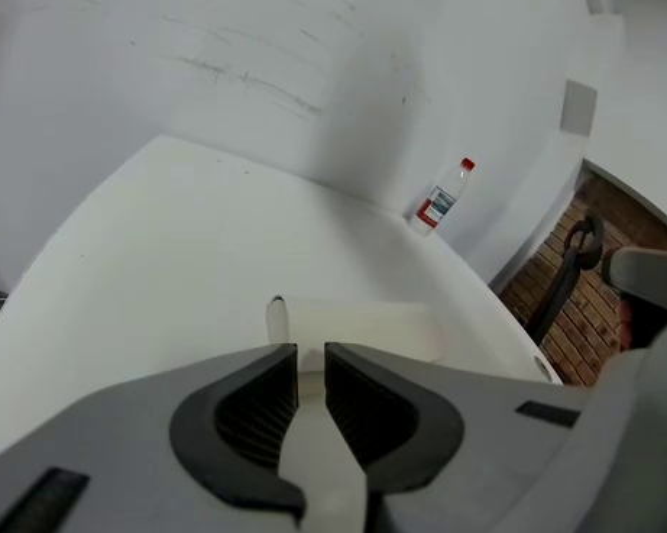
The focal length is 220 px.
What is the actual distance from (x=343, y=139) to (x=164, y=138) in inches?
14.12

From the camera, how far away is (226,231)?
8.55 inches

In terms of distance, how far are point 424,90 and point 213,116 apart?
466 mm

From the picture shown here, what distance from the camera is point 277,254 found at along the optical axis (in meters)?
0.237

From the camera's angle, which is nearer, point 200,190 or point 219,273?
point 219,273

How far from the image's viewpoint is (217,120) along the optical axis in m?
0.307

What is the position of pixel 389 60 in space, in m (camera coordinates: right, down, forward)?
(0.128, -0.411, 0.322)

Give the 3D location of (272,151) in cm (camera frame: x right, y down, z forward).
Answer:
(-12.0, -23.0, 38.6)

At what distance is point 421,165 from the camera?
1.783 feet

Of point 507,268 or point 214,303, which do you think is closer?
point 214,303

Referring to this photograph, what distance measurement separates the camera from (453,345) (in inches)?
11.54

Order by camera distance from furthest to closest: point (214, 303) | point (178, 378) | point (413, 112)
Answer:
point (413, 112) > point (214, 303) > point (178, 378)

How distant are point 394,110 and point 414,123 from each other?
0.234 ft

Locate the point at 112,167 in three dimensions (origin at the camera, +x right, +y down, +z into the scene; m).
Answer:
(-0.435, -0.179, 0.274)

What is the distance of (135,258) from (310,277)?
0.170m

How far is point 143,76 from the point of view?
0.649 feet

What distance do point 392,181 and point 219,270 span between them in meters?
0.507

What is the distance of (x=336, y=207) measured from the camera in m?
0.423

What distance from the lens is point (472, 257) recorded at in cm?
105.4

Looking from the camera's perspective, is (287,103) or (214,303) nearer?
(214,303)

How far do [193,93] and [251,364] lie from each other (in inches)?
16.82

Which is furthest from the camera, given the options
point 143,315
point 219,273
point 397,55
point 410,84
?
point 410,84

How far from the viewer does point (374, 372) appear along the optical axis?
8.0cm
